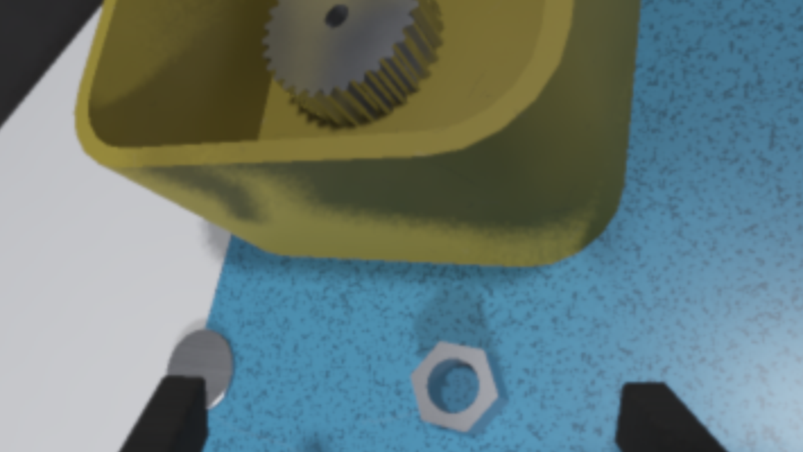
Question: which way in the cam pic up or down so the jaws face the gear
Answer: up

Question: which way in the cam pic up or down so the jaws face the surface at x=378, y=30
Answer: up

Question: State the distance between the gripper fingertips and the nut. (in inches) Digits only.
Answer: 1.8

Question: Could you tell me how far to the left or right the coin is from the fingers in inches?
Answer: 2.2 left

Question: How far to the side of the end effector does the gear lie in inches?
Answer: 0.3 left

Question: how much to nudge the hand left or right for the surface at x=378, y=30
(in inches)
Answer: 0.2 left

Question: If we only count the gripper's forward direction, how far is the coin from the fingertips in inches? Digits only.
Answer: 3.1

